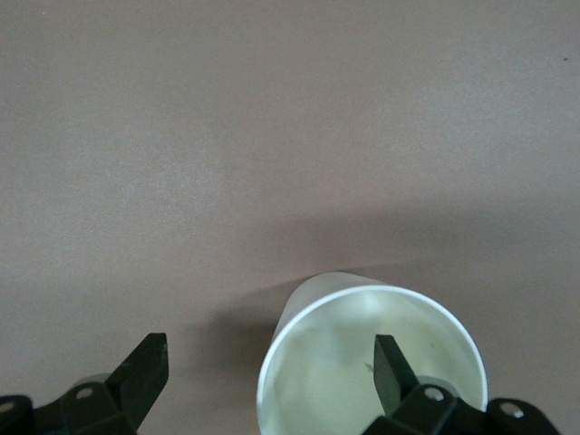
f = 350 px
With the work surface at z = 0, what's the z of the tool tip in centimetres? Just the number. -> 3.3
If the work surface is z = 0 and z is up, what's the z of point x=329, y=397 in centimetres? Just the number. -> 1.7
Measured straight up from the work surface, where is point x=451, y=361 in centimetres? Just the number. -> 4.8
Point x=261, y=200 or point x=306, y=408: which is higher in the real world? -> point x=306, y=408
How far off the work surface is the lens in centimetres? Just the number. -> 19.5
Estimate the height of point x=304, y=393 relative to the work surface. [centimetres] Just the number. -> 1.9
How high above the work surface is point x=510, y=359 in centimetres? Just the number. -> 0.0
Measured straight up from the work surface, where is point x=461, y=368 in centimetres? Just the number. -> 5.3
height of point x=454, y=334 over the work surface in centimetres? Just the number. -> 5.2
